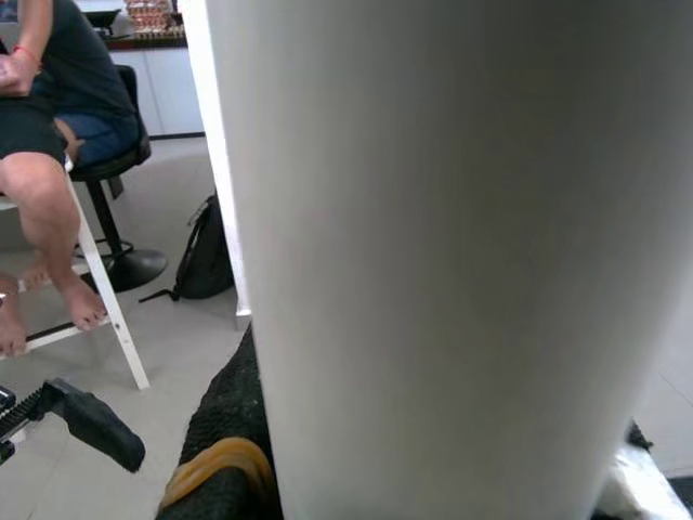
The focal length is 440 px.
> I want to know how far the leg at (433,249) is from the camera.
I'd estimate 4.2 centimeters.
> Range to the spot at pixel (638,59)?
That's 3.7 centimeters.
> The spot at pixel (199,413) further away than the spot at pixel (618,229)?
Yes
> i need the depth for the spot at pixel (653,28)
Close to 3.6 centimeters.
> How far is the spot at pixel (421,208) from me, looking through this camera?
Around 4.1 centimeters.
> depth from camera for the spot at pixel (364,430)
The spot at pixel (364,430) sits about 4.9 centimeters away.
